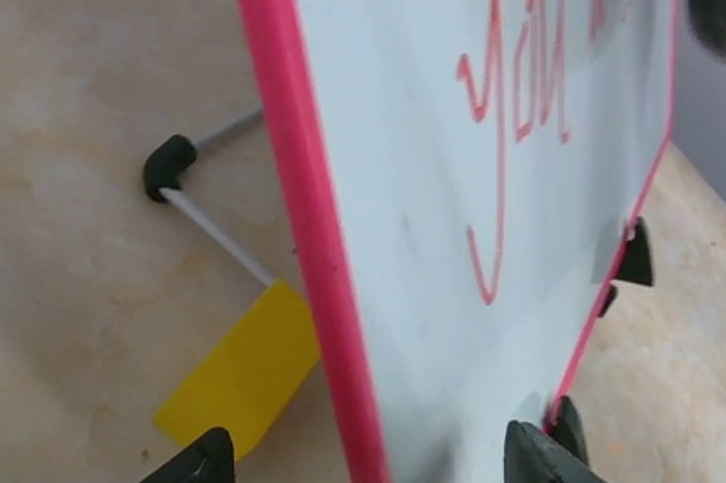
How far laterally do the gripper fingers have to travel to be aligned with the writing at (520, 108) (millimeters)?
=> 36 mm right
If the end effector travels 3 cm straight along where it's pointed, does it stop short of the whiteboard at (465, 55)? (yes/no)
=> Yes
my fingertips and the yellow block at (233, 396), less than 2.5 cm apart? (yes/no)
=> No
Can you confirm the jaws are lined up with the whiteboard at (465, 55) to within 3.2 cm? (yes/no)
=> No
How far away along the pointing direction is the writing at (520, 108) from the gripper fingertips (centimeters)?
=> 7.7 cm
